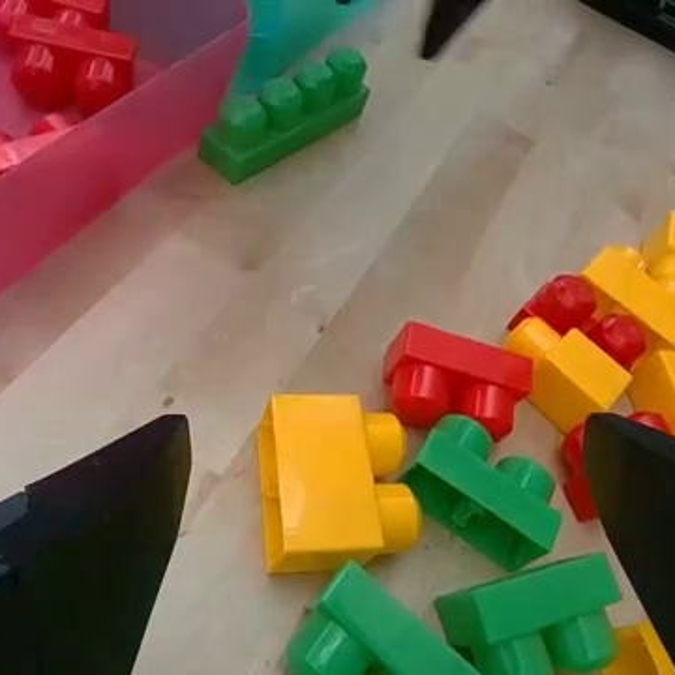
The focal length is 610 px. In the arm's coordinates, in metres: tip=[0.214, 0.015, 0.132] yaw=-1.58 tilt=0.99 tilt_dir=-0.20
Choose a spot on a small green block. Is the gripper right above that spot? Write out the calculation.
Small green block: pixel (490, 503)
Spot straight below the gripper: (238, 617)
Offset right in the image ≈ 0.093 m
Offset up in the image ≈ 0.042 m
Image right, in the arm's axes = (cos(yaw), sin(yaw)) = (cos(-1.58), sin(-1.58)) = (-0.009, -1.000)
Image up, in the arm's axes = (-sin(yaw), cos(yaw)) = (1.000, -0.009)
Move = offset right × image right + offset up × image up = 0.093 × (-0.009, -1.000) + 0.042 × (1.000, -0.009) = (0.041, -0.093) m
New position = tip + move = (0.214, 0.015) + (0.041, -0.093) = (0.255, -0.078) m
Distance to move = √(0.041² + (-0.093)²) = 0.102 m
Lined up (within 0.02 m)? 0.102 ≥ 0.02, so no
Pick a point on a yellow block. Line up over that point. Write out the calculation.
Yellow block: pixel (340, 518)
Spot straight below the gripper: (238, 617)
Offset right in the image ≈ 0.030 m
Offset up in the image ≈ 0.030 m
Image right, in the arm's axes = (cos(yaw), sin(yaw)) = (cos(-1.58), sin(-1.58)) = (-0.009, -1.000)
Image up, in the arm's axes = (-sin(yaw), cos(yaw)) = (1.000, -0.009)
Move = offset right × image right + offset up × image up = 0.030 × (-0.009, -1.000) + 0.030 × (1.000, -0.009) = (0.030, -0.030) m
New position = tip + move = (0.214, 0.015) + (0.030, -0.030) = (0.244, -0.015) m
Distance to move = √(0.030² + (-0.030)²) = 0.042 m
Lined up to begin with (within 0.02 m)? 0.042 ≥ 0.02, so no
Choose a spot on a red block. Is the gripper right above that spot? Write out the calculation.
Red block: pixel (452, 374)
Spot straight below the gripper: (238, 617)
Offset right in the image ≈ 0.084 m
Offset up in the image ≈ 0.103 m
Image right, in the arm's axes = (cos(yaw), sin(yaw)) = (cos(-1.58), sin(-1.58)) = (-0.009, -1.000)
Image up, in the arm's axes = (-sin(yaw), cos(yaw)) = (1.000, -0.009)
Move = offset right × image right + offset up × image up = 0.084 × (-0.009, -1.000) + 0.103 × (1.000, -0.009) = (0.102, -0.085) m
New position = tip + move = (0.214, 0.015) + (0.102, -0.085) = (0.316, -0.070) m
Distance to move = √(0.102² + (-0.085)²) = 0.133 m
Lined up (within 0.02 m)? 0.133 ≥ 0.02, so no
